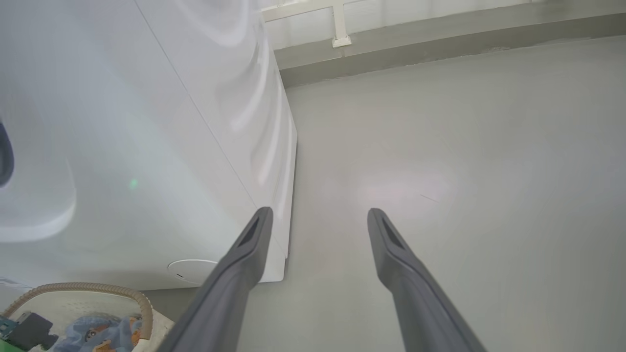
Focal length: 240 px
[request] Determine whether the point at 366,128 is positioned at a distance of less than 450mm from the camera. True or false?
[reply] false
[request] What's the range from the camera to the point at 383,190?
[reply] Maybe 534mm.
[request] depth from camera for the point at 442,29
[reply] Looks like 876mm.
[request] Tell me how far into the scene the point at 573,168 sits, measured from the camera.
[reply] 473mm from the camera.
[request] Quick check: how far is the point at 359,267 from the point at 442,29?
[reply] approx 964mm
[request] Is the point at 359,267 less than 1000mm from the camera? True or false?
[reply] true
